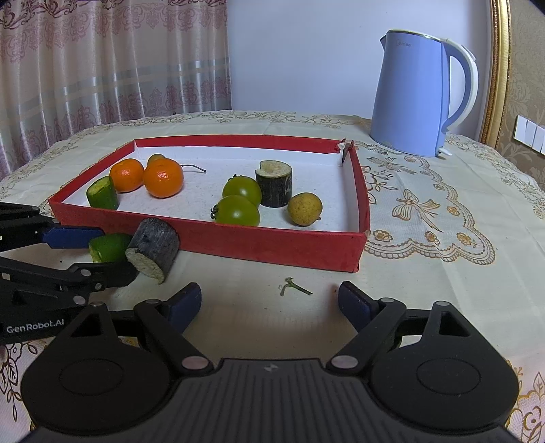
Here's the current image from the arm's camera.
From this view, does the dark cane stub appear narrower than 7.8 cm? Reply YES or NO.
YES.

Express, in the camera's frame, the shift needed to bring the yellow-brown fruit at [304, 209] to the location of the red tray at [273, 244]: left/right, up/down, forward/back.
2.6 cm to the left, then 2.6 cm down, then 3.9 cm back.

